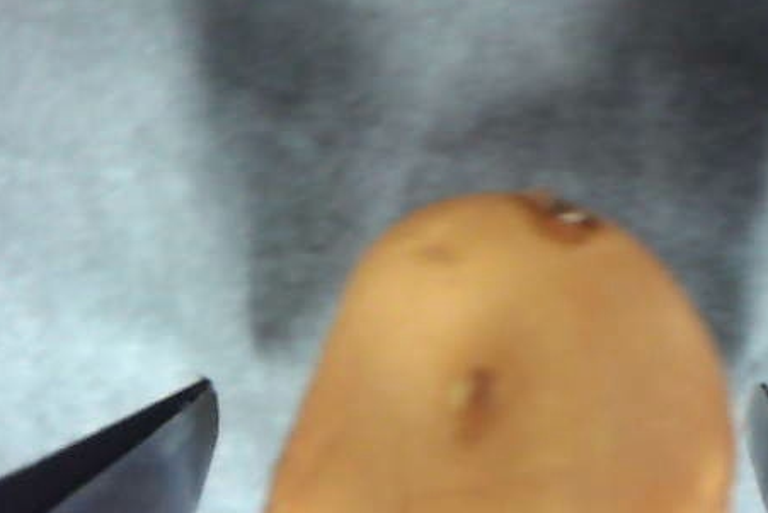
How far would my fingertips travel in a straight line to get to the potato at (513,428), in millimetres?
36
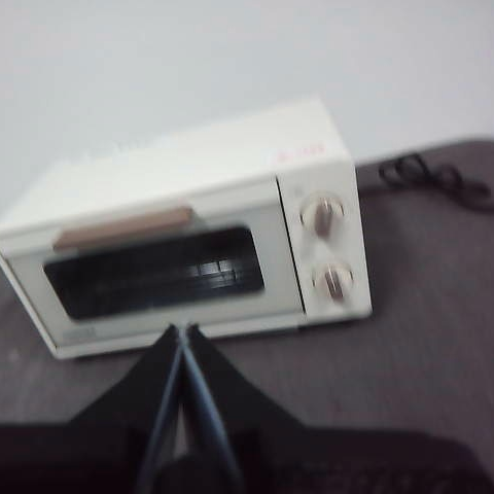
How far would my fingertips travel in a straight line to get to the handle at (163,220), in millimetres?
289
